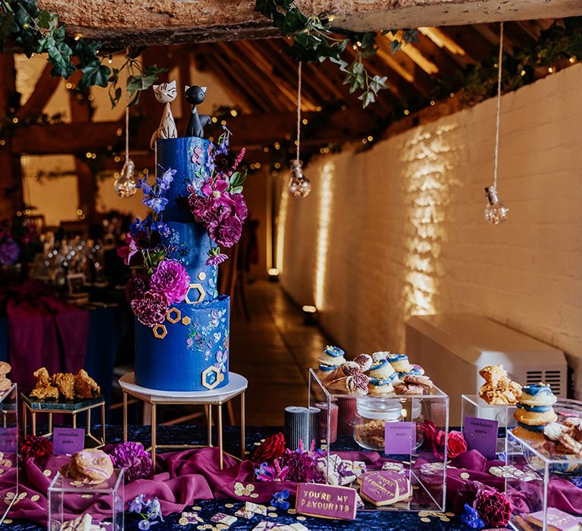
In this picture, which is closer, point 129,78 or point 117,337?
point 129,78

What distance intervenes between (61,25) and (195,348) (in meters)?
1.00

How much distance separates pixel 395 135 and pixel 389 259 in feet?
3.30

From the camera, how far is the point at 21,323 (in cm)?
329

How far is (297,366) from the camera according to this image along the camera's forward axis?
596cm

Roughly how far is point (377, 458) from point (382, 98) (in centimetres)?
406

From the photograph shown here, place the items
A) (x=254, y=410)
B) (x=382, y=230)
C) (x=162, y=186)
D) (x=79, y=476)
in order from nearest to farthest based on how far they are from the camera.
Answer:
(x=79, y=476)
(x=162, y=186)
(x=254, y=410)
(x=382, y=230)

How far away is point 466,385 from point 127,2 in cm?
183

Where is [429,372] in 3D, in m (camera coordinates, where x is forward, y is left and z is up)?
(2.97, -0.64, -0.50)

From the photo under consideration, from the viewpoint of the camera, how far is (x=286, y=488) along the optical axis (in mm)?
1640

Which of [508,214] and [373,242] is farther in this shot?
[373,242]

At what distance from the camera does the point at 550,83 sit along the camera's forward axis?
2580 mm

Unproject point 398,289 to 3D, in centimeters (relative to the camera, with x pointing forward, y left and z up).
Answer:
(490, -82, -18)

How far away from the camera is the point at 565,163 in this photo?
8.07ft

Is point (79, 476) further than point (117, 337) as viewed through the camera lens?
No

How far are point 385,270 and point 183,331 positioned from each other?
3.81m

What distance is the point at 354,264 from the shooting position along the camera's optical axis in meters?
6.54

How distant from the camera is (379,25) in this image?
6.34 ft

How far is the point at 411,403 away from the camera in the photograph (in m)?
1.58

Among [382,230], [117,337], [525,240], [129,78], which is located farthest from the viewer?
[382,230]

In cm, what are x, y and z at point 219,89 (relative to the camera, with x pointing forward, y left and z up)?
(1281, 143, 352)

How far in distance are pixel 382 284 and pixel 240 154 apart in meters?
3.90

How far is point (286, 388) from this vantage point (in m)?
5.17
